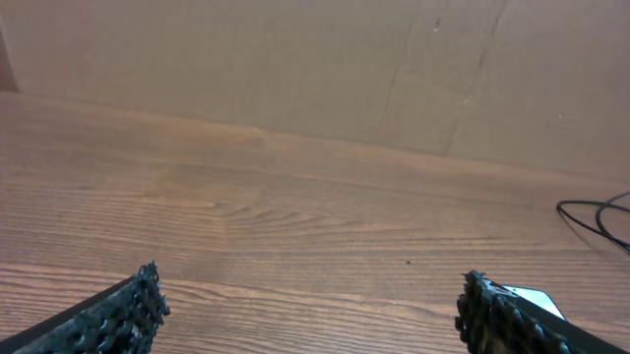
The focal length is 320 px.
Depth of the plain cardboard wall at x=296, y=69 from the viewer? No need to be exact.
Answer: 0.56 metres
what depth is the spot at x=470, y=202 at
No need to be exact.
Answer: 0.49 metres
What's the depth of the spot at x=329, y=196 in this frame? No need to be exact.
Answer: 0.44 metres
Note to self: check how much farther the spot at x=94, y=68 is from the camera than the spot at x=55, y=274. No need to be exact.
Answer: 0.28 metres
